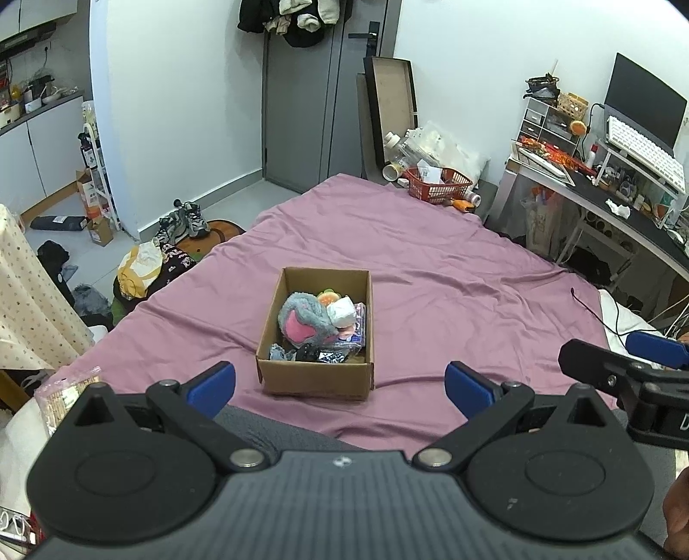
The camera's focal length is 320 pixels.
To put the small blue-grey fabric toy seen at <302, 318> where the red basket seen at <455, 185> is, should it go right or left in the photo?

Right.

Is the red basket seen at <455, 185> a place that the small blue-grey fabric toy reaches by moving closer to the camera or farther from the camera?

Farther.

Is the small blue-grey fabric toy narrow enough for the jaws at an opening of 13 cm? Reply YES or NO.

YES.

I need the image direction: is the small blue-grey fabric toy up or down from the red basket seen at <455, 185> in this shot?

Down.

